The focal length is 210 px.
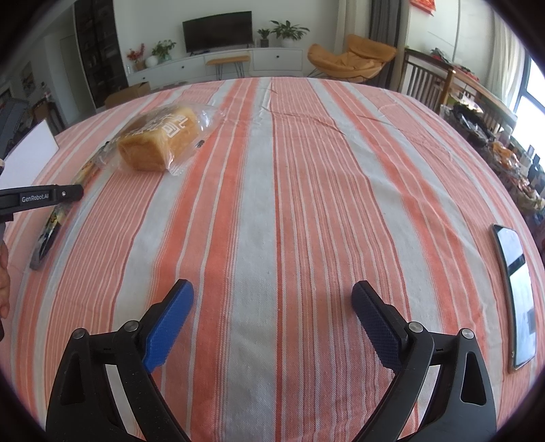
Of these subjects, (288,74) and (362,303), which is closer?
(362,303)

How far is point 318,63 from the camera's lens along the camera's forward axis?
4.377 feet

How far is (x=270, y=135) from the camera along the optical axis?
8.50 inches

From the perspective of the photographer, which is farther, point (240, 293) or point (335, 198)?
point (335, 198)

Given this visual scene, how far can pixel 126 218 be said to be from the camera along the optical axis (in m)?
0.150

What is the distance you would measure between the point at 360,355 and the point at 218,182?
16.1cm

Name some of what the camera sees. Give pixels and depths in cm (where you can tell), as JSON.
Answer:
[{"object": "loaf", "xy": [160, 136], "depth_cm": 15.4}, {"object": "candy packet", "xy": [51, 228]}, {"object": "phone", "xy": [516, 289]}]

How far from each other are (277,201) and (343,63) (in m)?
2.049

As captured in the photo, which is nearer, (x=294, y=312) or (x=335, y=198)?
(x=294, y=312)

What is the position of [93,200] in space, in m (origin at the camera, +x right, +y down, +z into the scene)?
(-0.191, -0.026, 0.167)

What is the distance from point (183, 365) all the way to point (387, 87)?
2595mm

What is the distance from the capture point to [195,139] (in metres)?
0.184

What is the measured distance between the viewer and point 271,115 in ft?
0.818

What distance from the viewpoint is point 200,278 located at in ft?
0.390

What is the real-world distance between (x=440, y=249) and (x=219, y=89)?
43.3 centimetres

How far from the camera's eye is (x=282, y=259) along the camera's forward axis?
12.6 centimetres

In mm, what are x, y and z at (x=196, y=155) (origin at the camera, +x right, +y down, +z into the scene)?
(-75, -70, 197)

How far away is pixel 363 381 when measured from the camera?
7.9 centimetres
